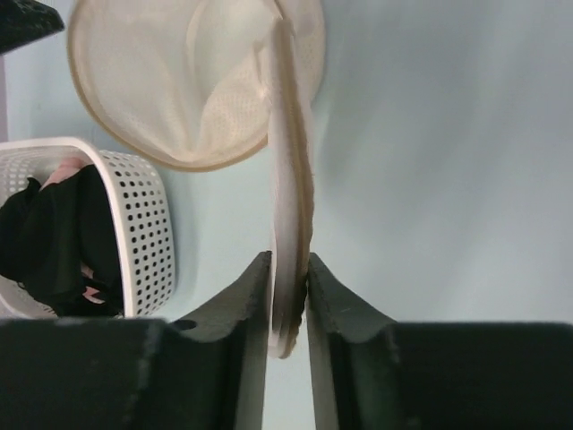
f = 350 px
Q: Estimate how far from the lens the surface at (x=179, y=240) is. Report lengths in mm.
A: That's 429 mm.
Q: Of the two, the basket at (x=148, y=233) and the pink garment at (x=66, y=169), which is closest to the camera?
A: Pretty sure it's the basket.
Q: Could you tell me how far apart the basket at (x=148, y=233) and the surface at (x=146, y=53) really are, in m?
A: Looks like 0.185 m.
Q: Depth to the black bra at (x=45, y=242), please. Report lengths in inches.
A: That's 16.5 in.
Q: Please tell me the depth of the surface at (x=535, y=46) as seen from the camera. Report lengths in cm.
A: The surface at (x=535, y=46) sits about 23.2 cm away.
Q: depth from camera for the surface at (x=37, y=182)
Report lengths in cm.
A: Approximately 50.5 cm.
